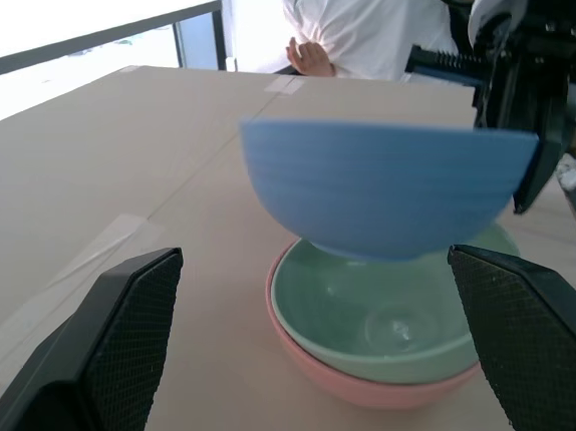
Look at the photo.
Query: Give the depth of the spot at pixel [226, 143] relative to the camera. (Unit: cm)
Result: roughly 53 centimeters
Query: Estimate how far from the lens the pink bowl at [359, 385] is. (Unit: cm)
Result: roughly 17 centimeters
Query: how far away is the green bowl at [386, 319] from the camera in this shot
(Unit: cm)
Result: roughly 25 centimeters
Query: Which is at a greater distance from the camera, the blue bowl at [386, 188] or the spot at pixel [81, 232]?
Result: the spot at pixel [81, 232]
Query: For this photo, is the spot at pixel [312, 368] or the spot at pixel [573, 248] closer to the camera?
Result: the spot at pixel [312, 368]
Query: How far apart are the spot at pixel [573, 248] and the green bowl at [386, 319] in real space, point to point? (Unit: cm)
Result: roughly 20 centimeters
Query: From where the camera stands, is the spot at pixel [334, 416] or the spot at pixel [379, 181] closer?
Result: the spot at pixel [379, 181]
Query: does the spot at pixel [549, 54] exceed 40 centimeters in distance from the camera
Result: no
